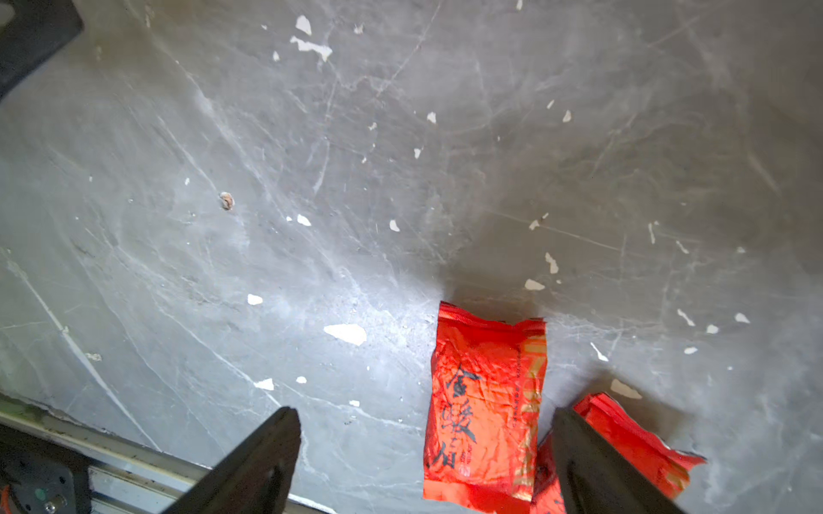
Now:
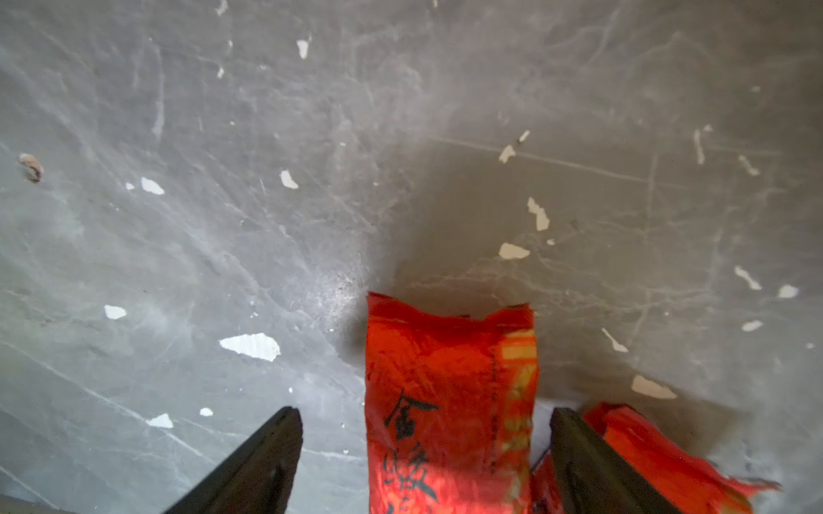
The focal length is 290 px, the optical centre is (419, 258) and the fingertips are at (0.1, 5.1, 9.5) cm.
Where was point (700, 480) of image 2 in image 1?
[654, 454]
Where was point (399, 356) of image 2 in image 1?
[457, 343]
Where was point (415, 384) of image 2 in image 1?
[467, 362]
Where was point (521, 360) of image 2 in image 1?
[537, 353]
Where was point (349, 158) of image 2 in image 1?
[435, 217]
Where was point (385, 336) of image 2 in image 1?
[448, 330]
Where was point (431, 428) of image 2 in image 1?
[476, 391]
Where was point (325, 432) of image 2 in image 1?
[388, 404]
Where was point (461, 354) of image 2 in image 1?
[498, 346]
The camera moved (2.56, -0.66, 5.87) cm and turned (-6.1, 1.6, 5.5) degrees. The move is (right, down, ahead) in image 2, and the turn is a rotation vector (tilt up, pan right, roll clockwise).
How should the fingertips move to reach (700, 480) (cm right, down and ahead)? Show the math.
Match in image 1: (654, 454)
Lens distortion: small
With the camera's turn undone = (654, 454) rotated by (6.1, -1.6, -5.5) degrees = (643, 388)
Disparity in y = 388 − 480 = -92 px
Pixels from centre = 388 − 258 = 130 px
Depth = (focal length × move down − pixels from centre × move ahead) ÷ disparity = (290 × (-0.66) − 130 × 5.87) ÷ (-92) = (-191.4 − 763.1) ÷ (-92) = -954.5 ÷ (-92) = 10.4 cm
Right of the camera ≈ 10.1 cm
Down from the camera ≈ 7.5 cm
Offset = (right, down, depth) − fingertips = (10.1, 7.5, 10.4) − (0.1, 5.1, 9.5) = (10.0, 2.4, 0.9) cm
Between the fingers? no
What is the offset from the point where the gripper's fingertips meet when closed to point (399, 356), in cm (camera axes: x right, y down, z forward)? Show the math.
Match in image 1: (457, 343)
Lens distortion: small
With the camera's turn undone = (457, 343) rotated by (6.1, -1.6, -5.5) degrees = (454, 307)
Disparity in x = 454 − 399 = 55 px
Pixels from centre = 454 − 419 = 35 px
Depth = (focal length × move right − pixels from centre × move ahead) ÷ disparity = (290 × 2.56 − 35 × 5.87) ÷ 55 = (742.4 − 205.45) ÷ 55 = 536.95 ÷ 55 = 9.8 cm
Right of the camera ≈ -0.7 cm
Down from the camera ≈ 3.1 cm
Offset = (right, down, depth) − fingertips = (-0.7, 3.1, 9.8) − (0.1, 5.1, 9.5) = (-0.8, -2.0, 0.3) cm
Between the fingers? maybe
